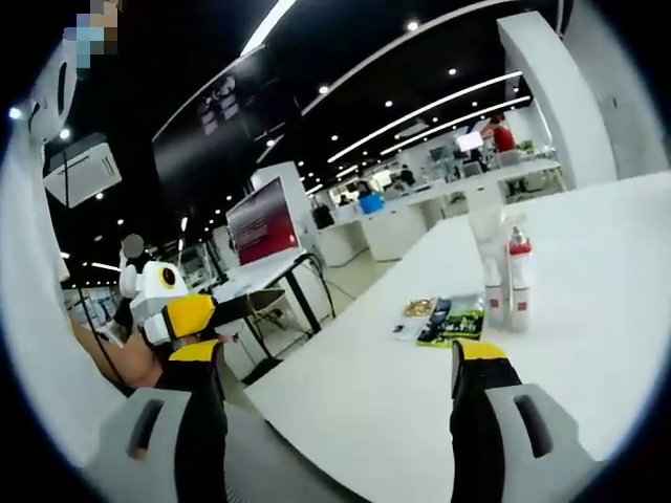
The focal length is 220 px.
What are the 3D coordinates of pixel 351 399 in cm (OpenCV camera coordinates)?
(2.2, 23.2, 27.9)

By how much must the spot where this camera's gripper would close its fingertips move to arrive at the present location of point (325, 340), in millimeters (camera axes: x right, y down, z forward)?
(-39, 160, 356)

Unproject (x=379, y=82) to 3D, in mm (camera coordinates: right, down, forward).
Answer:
(659, -2628, 2768)

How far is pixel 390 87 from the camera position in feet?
9.722

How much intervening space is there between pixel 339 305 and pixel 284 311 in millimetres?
616

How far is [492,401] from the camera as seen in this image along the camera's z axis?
5.1 cm

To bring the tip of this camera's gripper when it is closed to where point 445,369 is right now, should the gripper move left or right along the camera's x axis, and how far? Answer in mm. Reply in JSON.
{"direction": "right", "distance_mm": 148}

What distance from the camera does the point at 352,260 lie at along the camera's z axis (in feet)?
12.973

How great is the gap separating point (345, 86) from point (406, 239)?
8.215 ft

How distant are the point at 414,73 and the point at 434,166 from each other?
239.2cm

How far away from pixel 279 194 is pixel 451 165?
4833 mm

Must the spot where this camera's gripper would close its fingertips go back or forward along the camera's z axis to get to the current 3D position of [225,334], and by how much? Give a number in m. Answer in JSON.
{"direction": "forward", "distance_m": 0.107}

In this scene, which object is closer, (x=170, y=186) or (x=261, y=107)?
(x=261, y=107)

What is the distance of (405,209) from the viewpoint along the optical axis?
2.743 metres

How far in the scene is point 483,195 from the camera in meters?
1.800

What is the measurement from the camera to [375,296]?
610mm

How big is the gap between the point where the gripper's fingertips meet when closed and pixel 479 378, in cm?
7.8

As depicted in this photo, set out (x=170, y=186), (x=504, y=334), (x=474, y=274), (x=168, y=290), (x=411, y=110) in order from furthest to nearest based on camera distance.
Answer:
1. (x=411, y=110)
2. (x=170, y=186)
3. (x=474, y=274)
4. (x=504, y=334)
5. (x=168, y=290)

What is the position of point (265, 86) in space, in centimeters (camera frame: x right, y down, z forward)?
(-21.1, -47.4, 50.1)

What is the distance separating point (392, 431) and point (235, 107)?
0.826m

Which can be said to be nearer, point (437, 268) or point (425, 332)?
point (425, 332)

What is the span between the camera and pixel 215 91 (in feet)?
1.690

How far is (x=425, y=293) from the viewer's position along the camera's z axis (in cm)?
50.7

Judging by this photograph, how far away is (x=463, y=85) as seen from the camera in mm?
2899

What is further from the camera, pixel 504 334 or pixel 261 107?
pixel 261 107

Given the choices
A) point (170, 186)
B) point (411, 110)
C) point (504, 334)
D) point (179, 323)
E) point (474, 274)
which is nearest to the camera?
point (179, 323)

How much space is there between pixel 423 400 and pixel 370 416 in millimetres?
74
